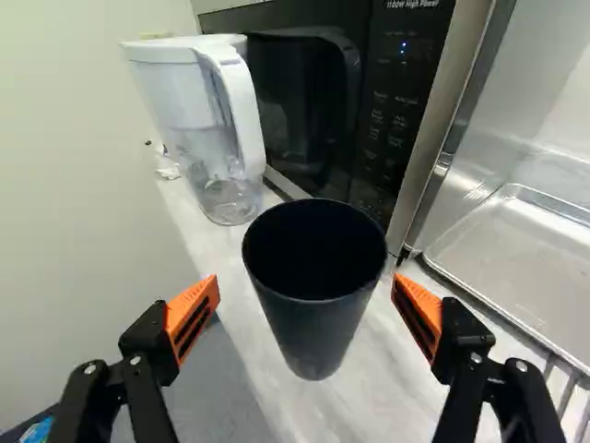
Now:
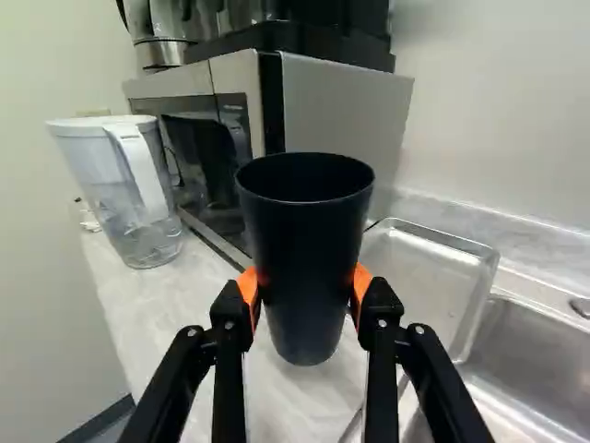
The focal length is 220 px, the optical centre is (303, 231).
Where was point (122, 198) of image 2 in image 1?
[211, 147]
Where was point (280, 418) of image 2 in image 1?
[417, 427]
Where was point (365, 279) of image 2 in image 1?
moved
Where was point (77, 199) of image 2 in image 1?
[148, 142]
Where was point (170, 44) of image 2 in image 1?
out of view
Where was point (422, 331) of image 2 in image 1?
on the gripper
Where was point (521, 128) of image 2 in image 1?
out of view
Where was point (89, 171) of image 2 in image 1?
[177, 111]
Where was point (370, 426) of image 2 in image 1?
on the gripper
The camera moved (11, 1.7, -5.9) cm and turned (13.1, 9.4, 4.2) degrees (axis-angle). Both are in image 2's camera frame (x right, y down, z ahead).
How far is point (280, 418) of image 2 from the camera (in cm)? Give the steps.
Same point in image 1: (417, 427)
Lens distortion: small
Corrected for the turn = (417, 427) rotated by (-13.1, -9.4, -4.2) degrees = (416, 507)
Shift in x = 416 - 280 = 136 px
Pixels from centre = 416 - 303 = 113 px
Depth = (focal length · move right - pixels from centre · move ahead) / shift = (220 · 11 - 113 · (-5.9)) / 136 = (2420 - (-666.7)) / 136 = 3086.7 / 136 = 22.7 cm
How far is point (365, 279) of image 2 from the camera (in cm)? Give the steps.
Same point in image 1: it moved, so can't triangulate
Depth by eye ≈ 15.1 cm
